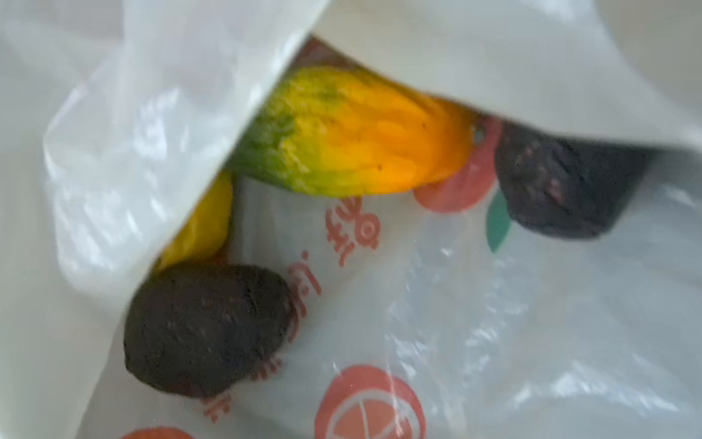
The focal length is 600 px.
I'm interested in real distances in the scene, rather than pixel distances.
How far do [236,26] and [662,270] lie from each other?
0.155 m

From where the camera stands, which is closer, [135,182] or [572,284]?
[135,182]

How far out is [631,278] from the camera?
0.198 metres

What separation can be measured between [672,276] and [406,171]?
0.086 metres

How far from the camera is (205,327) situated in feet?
0.791

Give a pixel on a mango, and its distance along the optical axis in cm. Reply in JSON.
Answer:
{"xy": [354, 133], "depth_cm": 21.3}

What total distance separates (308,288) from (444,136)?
9.6 cm

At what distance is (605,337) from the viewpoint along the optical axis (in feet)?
0.654

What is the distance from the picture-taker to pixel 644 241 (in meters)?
0.198

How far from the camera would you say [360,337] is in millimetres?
250

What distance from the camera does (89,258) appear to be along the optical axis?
0.116 m

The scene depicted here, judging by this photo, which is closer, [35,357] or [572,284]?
[35,357]

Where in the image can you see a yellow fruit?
[206, 227]

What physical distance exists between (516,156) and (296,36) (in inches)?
4.24

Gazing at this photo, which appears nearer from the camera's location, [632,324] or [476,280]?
[632,324]

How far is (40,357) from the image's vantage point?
11.5 cm

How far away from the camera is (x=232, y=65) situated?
0.094 metres

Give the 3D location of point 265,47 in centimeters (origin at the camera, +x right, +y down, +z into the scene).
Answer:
(-1.3, -2.2, 9.1)

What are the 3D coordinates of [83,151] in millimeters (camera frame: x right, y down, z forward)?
(-50, -11, 110)
